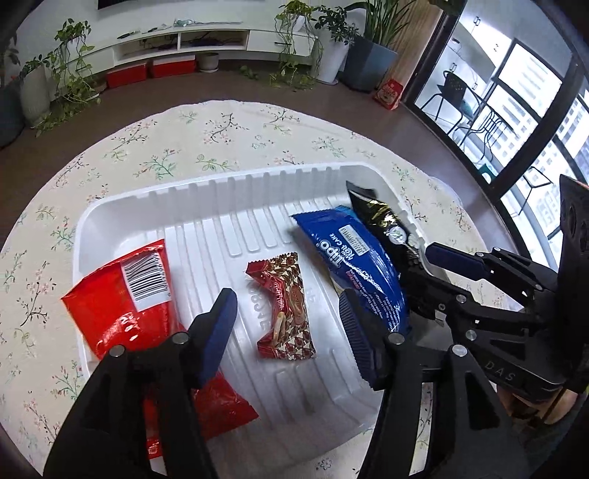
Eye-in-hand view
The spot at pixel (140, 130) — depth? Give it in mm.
About 205mm.
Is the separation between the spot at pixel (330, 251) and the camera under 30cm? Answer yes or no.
Yes.
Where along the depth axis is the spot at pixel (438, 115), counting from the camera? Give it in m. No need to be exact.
About 1.87m.
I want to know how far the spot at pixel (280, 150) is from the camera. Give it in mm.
About 229mm.
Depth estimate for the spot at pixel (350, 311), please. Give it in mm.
About 94mm.
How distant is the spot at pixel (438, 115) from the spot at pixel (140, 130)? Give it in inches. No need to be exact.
About 110in.
